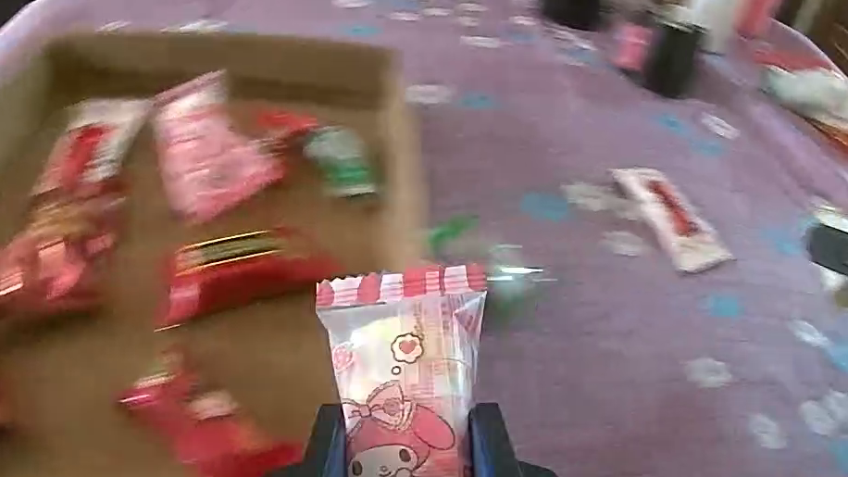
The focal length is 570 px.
<question>Is the horizontal gap from the small red packet near 227,272 to the left edge bigger than half the image width?</question>
<answer>no</answer>
<question>If the arm reached for the image centre instead of the small red packet near 227,272, which way would it be off from the small red packet near 227,272, right or left?</question>
<answer>right</answer>
